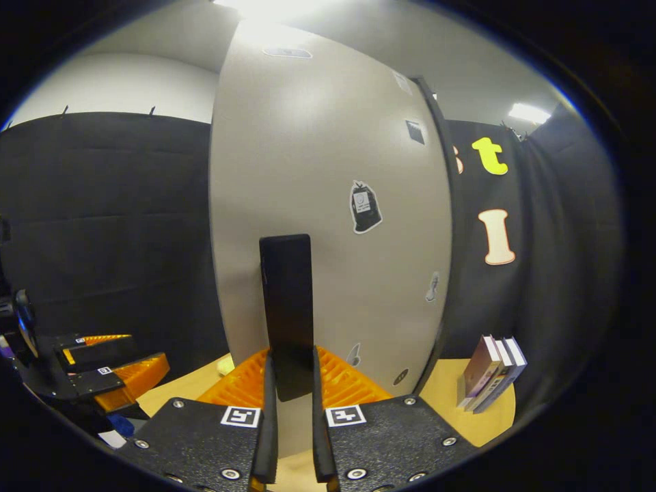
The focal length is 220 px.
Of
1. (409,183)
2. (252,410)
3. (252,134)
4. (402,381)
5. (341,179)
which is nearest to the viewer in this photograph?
(252,410)

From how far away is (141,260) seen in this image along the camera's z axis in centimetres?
70.7

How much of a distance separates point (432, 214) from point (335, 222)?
0.18m

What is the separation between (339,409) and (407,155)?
29.3 centimetres

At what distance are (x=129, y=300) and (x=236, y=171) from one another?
40.31 inches

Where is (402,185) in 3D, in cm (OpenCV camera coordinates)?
(9.0, -8.0, 24.2)

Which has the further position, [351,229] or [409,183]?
[409,183]

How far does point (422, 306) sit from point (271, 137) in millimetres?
315

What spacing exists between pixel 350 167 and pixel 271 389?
199 millimetres

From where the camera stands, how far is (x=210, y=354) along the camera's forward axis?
0.97 meters

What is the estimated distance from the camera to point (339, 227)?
0.18m

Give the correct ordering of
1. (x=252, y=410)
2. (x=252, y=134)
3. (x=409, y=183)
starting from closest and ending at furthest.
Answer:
(x=252, y=410) < (x=252, y=134) < (x=409, y=183)

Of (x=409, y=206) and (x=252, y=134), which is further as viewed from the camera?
(x=409, y=206)

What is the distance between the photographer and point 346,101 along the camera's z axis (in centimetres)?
18.5

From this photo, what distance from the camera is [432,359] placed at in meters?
0.38

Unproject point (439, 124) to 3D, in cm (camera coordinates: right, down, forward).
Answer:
(21.7, -25.0, 30.8)

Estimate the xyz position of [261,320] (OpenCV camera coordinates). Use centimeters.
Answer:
(-4.6, 6.0, 14.2)

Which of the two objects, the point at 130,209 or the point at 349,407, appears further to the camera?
the point at 130,209

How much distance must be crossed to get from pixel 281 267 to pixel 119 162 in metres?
1.09

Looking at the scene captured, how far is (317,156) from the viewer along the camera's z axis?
0.17m

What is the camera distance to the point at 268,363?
11.1 centimetres

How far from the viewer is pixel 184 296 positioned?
0.88 m

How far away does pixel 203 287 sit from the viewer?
3.164 feet
